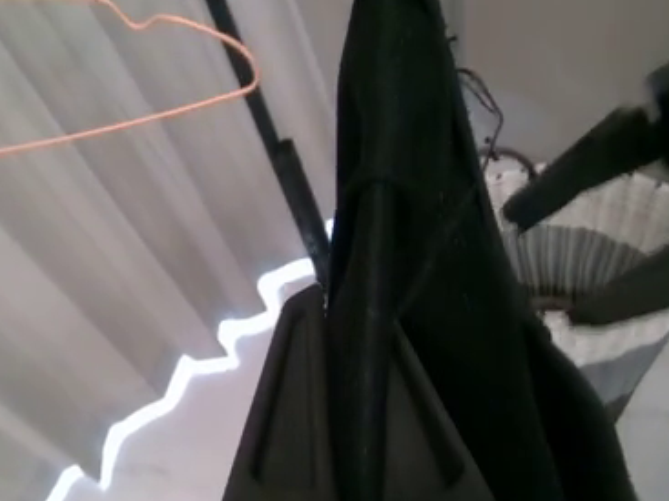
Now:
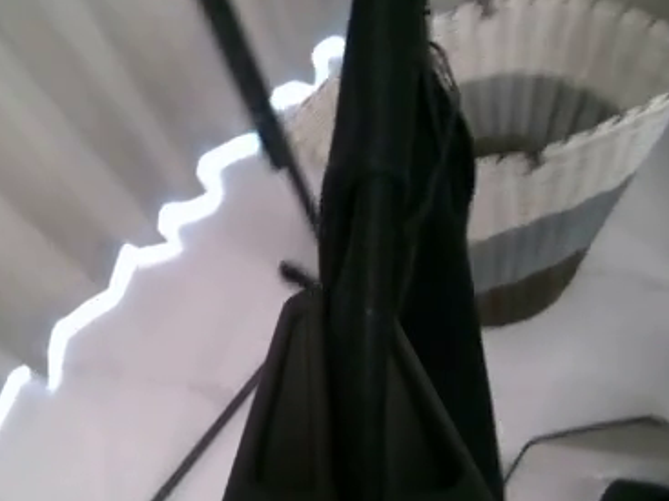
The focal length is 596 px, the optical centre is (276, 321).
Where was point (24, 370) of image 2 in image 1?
[76, 469]
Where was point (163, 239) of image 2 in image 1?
[222, 353]
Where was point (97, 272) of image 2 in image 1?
[156, 380]
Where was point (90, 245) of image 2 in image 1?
[152, 353]
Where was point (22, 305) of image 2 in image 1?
[84, 405]
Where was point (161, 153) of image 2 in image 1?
[224, 272]
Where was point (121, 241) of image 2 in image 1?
[180, 352]
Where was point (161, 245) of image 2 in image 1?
[219, 359]
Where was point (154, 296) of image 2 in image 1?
[207, 405]
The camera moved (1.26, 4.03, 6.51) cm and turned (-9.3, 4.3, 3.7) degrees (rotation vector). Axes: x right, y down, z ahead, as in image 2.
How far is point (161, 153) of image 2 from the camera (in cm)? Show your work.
Match in image 1: (224, 272)
Lens distortion: small
Without the rotation = (224, 272) rotated by (9.3, -4.3, -3.7) degrees = (170, 177)
Parallax in y = 177 − 153 = 24 px
Pixels from centre = 177 − 321 = -144 px
Depth = (focal length × move down − pixels from centre × move ahead) / parallax = (596 × 4.03 − (-144) × 6.51) / 24 = (2401.88 − (-937.44)) / 24 = 3339.32 / 24 = 139.1 cm
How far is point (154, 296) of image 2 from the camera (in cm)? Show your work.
Match in image 1: (207, 405)
Lens distortion: small
Without the rotation = (207, 405) rotated by (9.3, -4.3, -3.7) degrees = (165, 314)
Parallax in y = 314 − 296 = 18 px
Pixels from centre = 314 − 321 = -7 px
Depth = (focal length × move down − pixels from centre × move ahead) / parallax = (596 × 4.03 − (-7) × 6.51) / 18 = (2401.88 − (-45.57)) / 18 = 2447.45 / 18 = 136.0 cm
